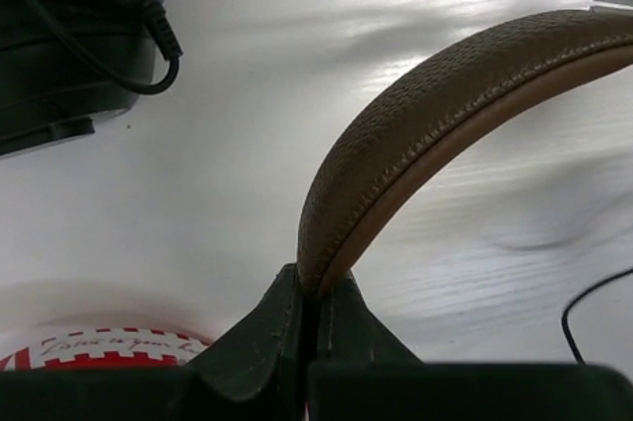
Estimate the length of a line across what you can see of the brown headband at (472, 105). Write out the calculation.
True size ≈ 7.4 cm
Opposite edges: (299, 231), (601, 12)
Apparent size = √((601 - 299)² + (231 - 12)²) = 373 px
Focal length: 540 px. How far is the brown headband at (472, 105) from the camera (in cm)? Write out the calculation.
Depth = focal length · true size / apparent size = 540 · 7.4 / 373 = 10.7 cm
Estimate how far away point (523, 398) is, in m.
0.032
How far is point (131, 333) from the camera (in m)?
0.241
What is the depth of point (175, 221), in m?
0.248
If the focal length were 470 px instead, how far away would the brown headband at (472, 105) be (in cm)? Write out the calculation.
Depth = focal length · true size / apparent size = 470 · 7.4 / 373 = 9.3 cm
